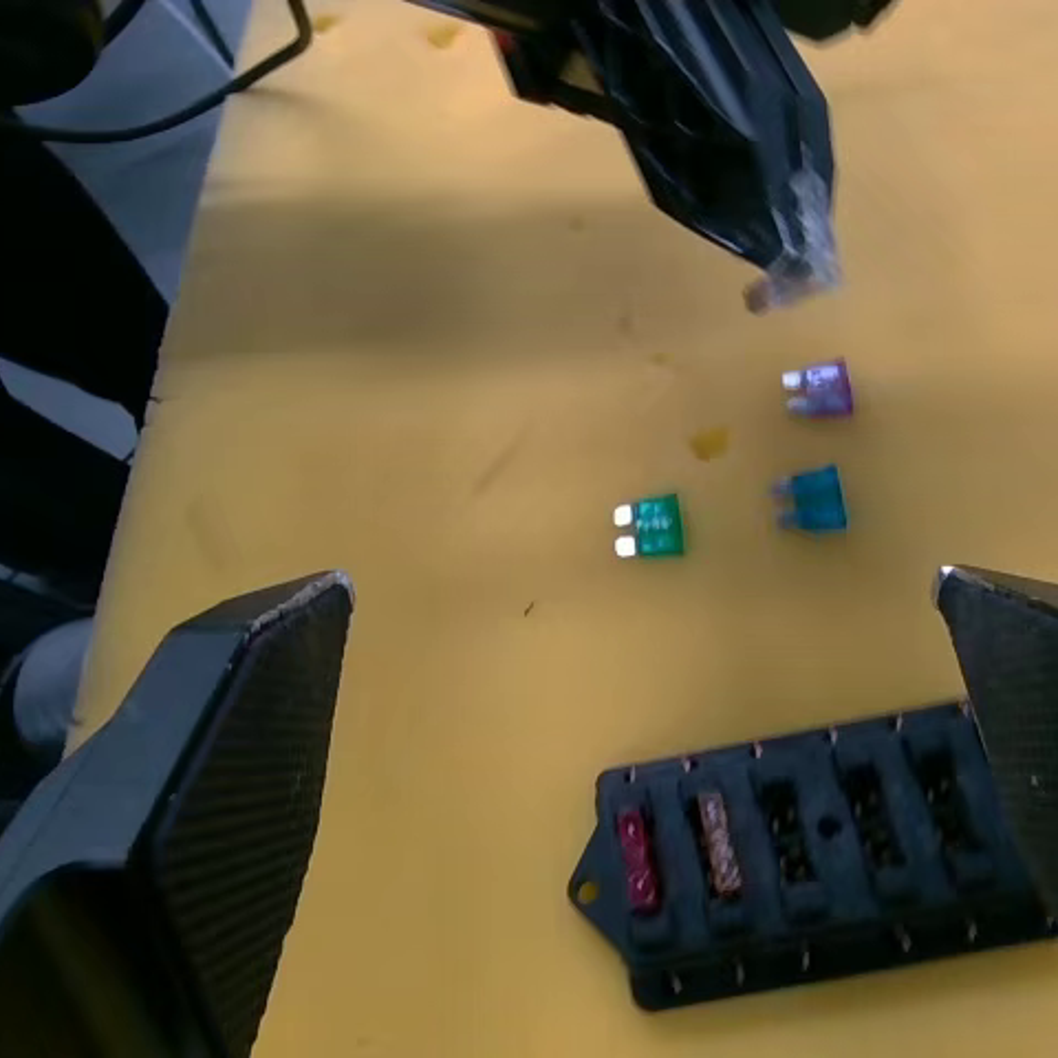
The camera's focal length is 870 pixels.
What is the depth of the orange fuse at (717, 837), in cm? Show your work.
Actual size ~ 2.0 cm
Opposite edges: (709, 793), (730, 899)
Size in pixels = sqrt((730 - 709)**2 + (899 - 793)**2) = 108 px
Distance = focal length * actual size / size in pixels = 870 * 2.0 / 108 = 16.1 cm
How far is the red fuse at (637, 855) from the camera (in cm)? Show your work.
Actual size ~ 1.9 cm
Opposite edges: (631, 811), (646, 913)
Size in pixels = sqrt((646 - 631)**2 + (913 - 811)**2) = 103 px
Distance = focal length * actual size / size in pixels = 870 * 1.9 / 103 = 16.0 cm
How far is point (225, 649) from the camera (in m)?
0.073
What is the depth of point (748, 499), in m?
0.241
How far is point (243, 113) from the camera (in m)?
0.370
